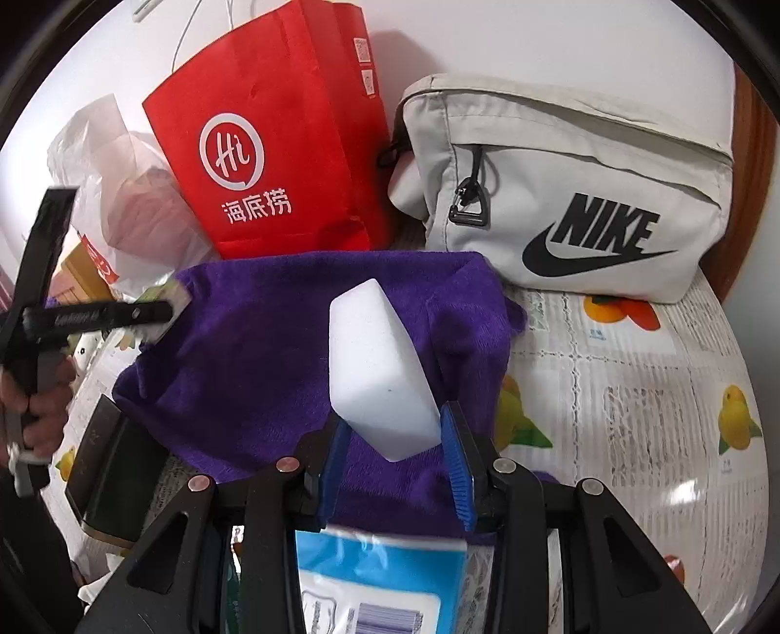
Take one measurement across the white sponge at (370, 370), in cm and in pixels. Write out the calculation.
True span ≈ 8.3 cm
Opposite edges: (341, 294), (405, 459)
Span in pixels = sqrt((405 - 341)^2 + (459 - 294)^2) = 177 px
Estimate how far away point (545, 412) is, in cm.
17.9
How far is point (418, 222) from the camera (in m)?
0.342
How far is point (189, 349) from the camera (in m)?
0.272
